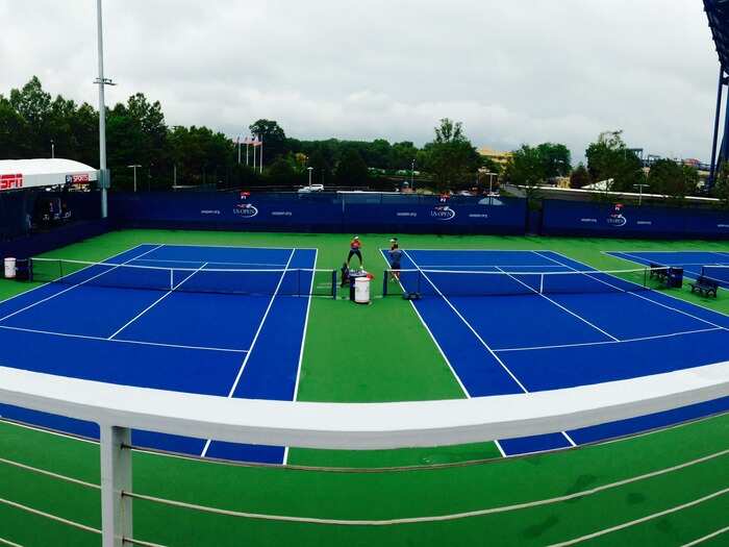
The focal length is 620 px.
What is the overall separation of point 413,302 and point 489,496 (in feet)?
45.3

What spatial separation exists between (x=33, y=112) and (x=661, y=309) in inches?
2856

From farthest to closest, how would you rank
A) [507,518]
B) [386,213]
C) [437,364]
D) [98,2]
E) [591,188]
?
1. [591,188]
2. [386,213]
3. [98,2]
4. [437,364]
5. [507,518]

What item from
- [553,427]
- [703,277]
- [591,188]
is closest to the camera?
[553,427]

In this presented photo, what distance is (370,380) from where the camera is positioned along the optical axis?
539 inches

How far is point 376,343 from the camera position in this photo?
16.7m

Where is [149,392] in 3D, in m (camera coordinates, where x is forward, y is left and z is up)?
(2.19, 0.76, -0.42)

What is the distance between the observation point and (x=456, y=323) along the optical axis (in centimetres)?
1898

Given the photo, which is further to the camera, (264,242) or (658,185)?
(658,185)

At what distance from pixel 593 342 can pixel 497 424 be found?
16236mm

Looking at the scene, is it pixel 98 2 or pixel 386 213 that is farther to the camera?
pixel 386 213

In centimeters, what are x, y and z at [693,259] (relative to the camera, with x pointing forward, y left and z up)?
(3459, -1841, 76)

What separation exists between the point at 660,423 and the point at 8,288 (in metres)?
21.4

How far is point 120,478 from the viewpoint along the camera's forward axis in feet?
7.22

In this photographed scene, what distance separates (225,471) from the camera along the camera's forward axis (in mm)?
8375

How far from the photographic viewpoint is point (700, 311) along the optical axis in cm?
2152

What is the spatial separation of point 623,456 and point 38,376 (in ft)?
27.3

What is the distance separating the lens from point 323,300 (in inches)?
850

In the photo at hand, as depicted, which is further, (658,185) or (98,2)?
(658,185)

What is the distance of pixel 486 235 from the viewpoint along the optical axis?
4244cm

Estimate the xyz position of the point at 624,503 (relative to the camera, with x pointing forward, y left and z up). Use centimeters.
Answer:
(636, -267, -237)

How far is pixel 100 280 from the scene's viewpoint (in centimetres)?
2370

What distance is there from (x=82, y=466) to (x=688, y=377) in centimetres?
829
